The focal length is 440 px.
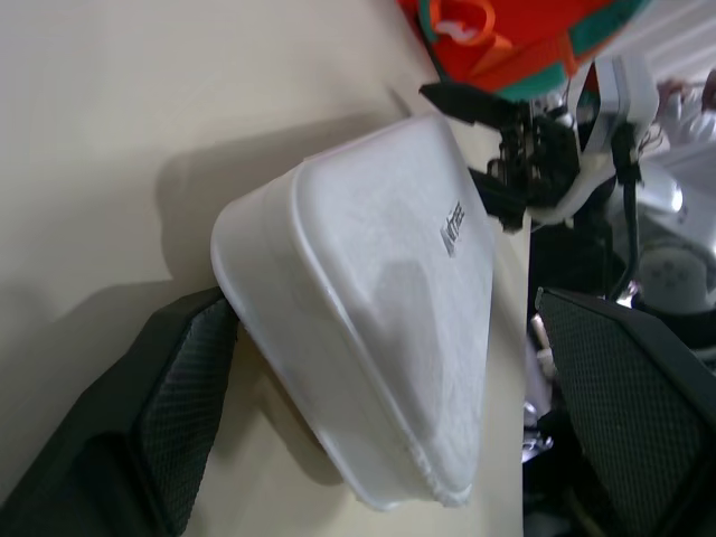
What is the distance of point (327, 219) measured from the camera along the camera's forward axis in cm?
8.1

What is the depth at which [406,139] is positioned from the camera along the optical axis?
0.481ft

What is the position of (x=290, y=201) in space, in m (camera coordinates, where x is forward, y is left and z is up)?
(0.079, 0.012, 0.012)

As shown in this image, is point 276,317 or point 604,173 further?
point 604,173

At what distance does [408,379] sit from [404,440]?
1.2 cm

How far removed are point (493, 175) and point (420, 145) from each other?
6.01 inches

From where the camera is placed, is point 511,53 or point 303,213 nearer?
point 303,213

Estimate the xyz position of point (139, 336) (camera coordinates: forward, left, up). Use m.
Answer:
(0.070, 0.035, -0.010)

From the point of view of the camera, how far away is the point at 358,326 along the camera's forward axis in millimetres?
82

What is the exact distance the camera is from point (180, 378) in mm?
67

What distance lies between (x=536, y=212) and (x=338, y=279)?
236 mm

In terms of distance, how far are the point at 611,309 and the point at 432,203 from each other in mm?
81

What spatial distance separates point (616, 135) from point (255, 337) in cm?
23.7

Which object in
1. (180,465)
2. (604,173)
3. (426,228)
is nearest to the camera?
(180,465)

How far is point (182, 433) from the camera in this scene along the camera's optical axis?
0.068m

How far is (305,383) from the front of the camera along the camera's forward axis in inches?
3.54

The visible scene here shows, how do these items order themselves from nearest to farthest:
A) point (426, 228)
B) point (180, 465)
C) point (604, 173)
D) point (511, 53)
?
point (180, 465) < point (426, 228) < point (604, 173) < point (511, 53)

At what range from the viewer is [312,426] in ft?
0.312

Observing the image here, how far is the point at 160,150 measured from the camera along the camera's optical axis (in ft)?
0.355

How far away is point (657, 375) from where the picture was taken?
6.4cm

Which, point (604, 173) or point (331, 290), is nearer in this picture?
point (331, 290)

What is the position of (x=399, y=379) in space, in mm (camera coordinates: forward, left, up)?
(86, -8, -21)
